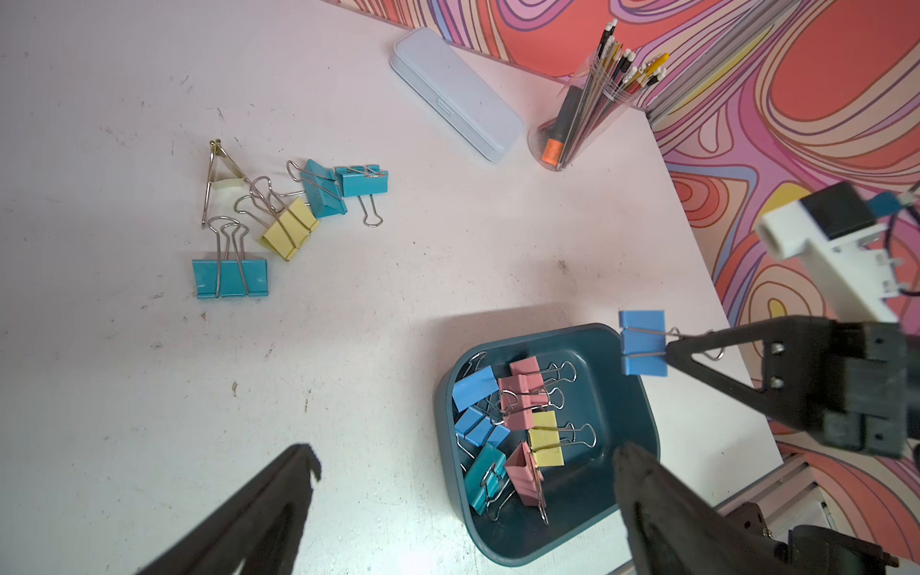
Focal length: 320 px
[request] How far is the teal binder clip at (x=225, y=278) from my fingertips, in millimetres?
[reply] 273 mm
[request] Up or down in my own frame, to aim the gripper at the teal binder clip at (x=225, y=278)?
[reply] down
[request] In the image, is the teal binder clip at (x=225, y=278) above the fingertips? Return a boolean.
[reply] true
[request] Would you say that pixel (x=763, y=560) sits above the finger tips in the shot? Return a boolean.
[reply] false
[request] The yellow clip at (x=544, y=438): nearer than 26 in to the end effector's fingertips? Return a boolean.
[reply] true
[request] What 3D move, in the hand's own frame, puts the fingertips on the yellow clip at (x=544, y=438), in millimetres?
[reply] 88 mm right, 203 mm down and 171 mm forward
